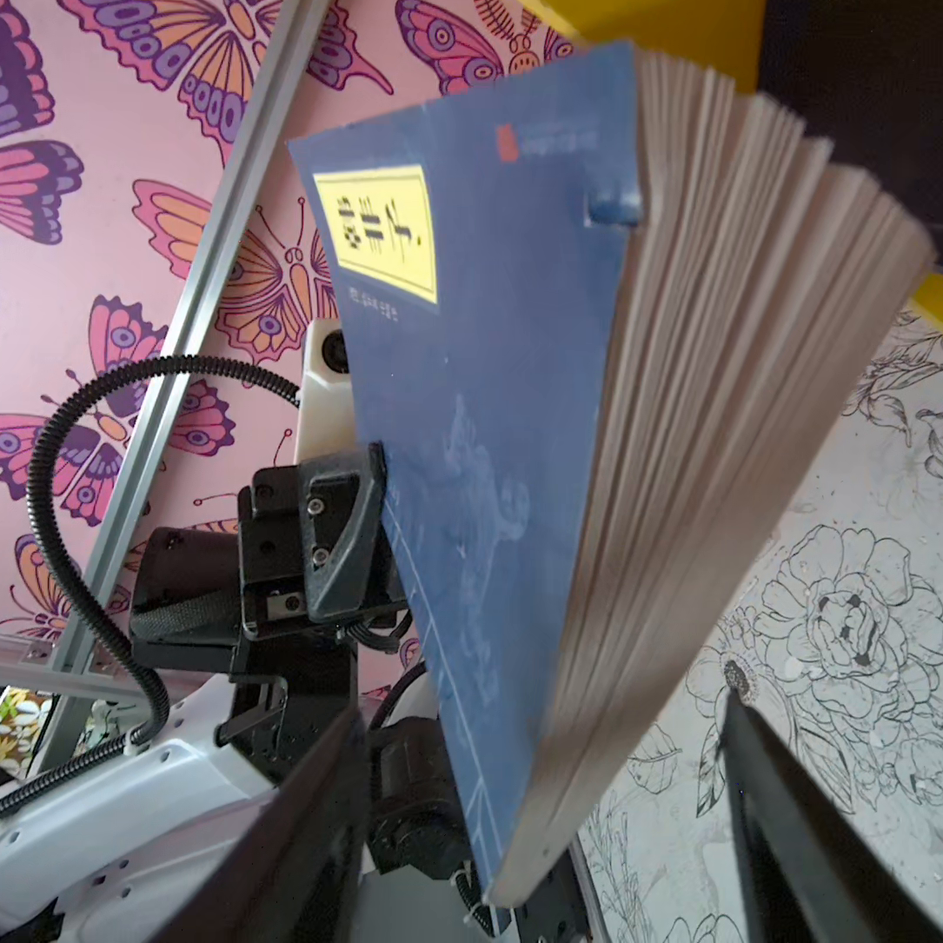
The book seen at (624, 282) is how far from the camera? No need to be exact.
The book seen at (624, 282) sits about 0.07 m away.
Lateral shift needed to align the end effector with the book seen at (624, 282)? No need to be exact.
0.01 m to the right, roughly.
